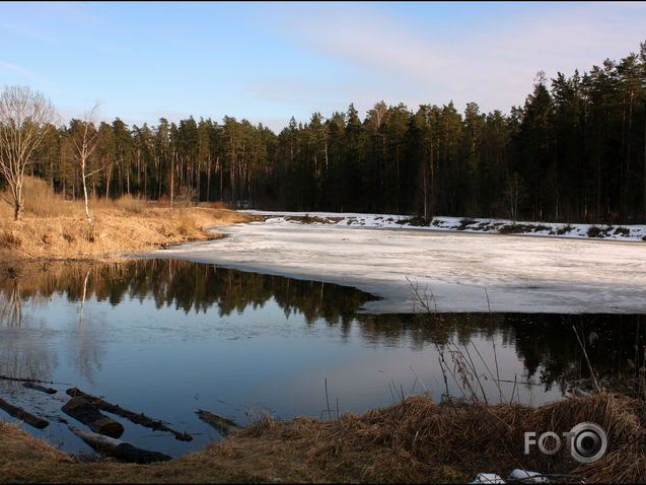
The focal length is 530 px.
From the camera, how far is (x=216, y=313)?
11.5 metres

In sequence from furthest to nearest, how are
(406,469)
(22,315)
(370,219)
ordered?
1. (370,219)
2. (22,315)
3. (406,469)

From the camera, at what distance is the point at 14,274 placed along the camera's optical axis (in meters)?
16.0

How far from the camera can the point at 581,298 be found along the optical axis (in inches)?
505

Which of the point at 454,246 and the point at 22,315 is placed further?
the point at 454,246

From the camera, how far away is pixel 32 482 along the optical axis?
3315mm

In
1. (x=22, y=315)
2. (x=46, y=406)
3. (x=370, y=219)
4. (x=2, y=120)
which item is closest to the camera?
(x=46, y=406)

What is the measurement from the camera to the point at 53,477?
342 centimetres

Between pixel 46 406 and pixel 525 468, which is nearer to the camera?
pixel 525 468

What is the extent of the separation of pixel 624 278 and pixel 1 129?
2950 centimetres

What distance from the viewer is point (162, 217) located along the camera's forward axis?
3787cm

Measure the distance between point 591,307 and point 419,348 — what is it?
5.27 m

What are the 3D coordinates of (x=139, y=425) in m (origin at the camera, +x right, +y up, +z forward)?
(-1.89, -1.89, 5.38)

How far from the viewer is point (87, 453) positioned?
4.71m

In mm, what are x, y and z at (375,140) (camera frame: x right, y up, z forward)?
(7133, 13818, 71613)

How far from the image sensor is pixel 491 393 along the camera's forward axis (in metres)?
6.67

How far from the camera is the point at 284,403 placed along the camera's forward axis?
6.22 meters

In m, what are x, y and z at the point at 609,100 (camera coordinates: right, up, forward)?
(24.50, 12.08, 45.70)

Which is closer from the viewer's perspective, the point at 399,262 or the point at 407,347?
the point at 407,347

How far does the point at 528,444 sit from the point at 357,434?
143cm

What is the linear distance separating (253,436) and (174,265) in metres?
15.7

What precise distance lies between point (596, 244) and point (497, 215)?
21.4 metres

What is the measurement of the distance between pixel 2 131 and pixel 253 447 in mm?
29633
